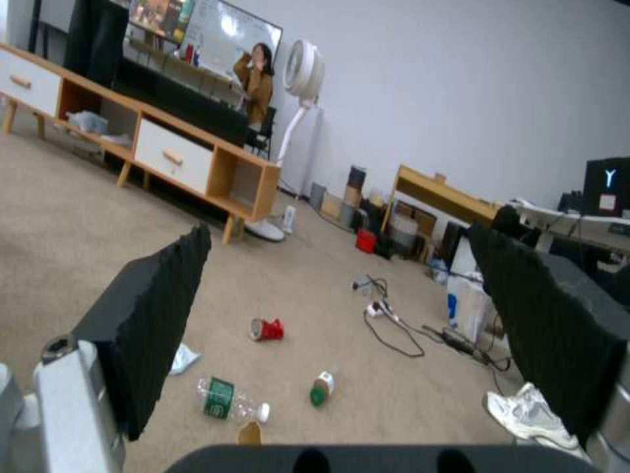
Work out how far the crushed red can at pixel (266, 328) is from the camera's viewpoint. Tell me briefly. The crushed red can at pixel (266, 328) sits about 3.6 ft away.
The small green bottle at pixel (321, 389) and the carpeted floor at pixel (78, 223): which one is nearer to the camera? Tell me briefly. The small green bottle sits closer.
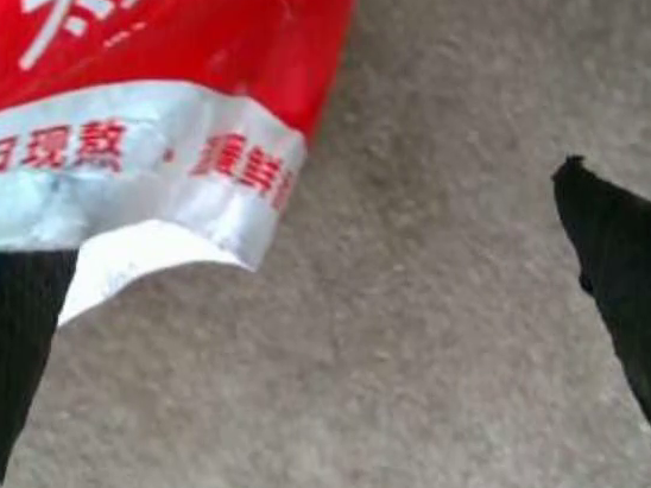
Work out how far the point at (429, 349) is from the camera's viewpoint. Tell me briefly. The point at (429, 349) sits about 0.6 ft away.
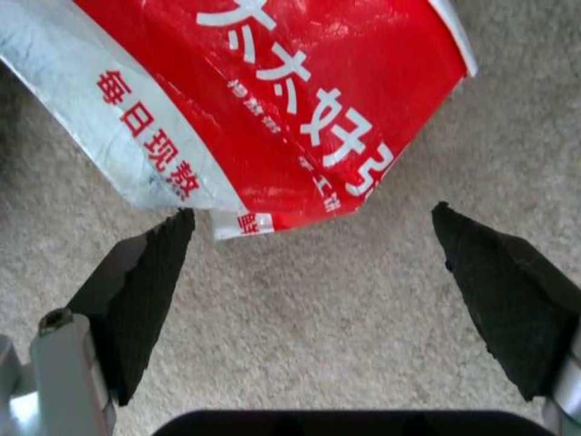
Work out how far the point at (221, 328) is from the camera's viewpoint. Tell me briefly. The point at (221, 328) sits about 0.6 ft away.
